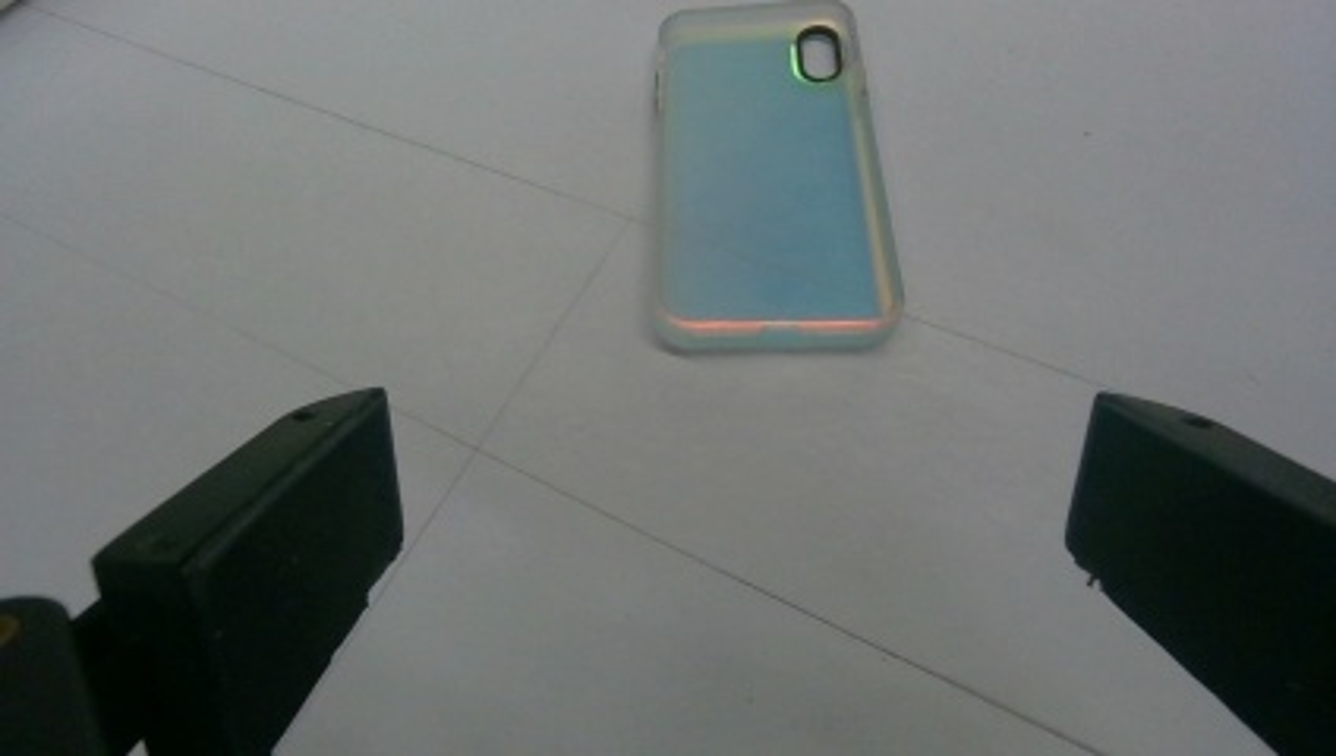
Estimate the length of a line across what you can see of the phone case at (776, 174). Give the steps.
Actual size ≈ 7.6 cm
Edges: (660, 174), (880, 174)
Apparent size = 880 − 660 = 220 px
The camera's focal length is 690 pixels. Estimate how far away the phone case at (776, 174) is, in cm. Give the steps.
Distance = focal length × actual size / apparent size = 690 × 7.6 / 220 = 23.8 cm
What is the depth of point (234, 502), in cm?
6.4
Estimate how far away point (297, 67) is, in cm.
28.4
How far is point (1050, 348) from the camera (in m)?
0.20
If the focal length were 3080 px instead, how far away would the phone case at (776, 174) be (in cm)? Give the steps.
Distance = focal length × actual size / apparent size = 3080 × 7.6 / 220 = 106.4 cm
